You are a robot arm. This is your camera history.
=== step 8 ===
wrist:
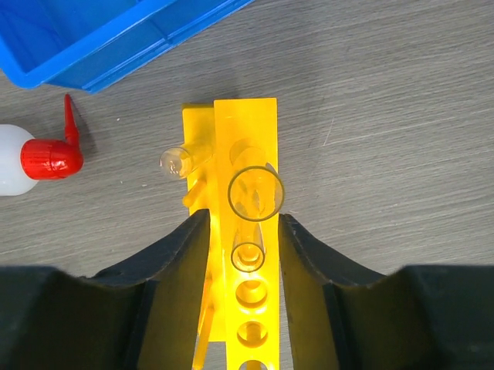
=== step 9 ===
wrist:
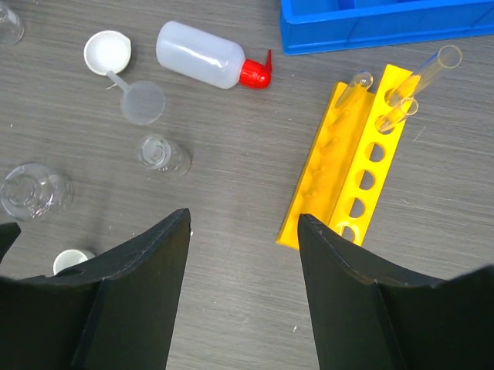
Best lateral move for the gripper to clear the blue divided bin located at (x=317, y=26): left.
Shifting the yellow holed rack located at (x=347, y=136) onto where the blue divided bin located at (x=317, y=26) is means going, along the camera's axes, 0.049 m left, 0.128 m up and 0.037 m back.
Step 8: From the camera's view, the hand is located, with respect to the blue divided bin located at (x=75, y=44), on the right.
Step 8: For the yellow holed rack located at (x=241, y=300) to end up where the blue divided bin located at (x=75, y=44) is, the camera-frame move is 0.099 m left, 0.166 m up and 0.027 m back.
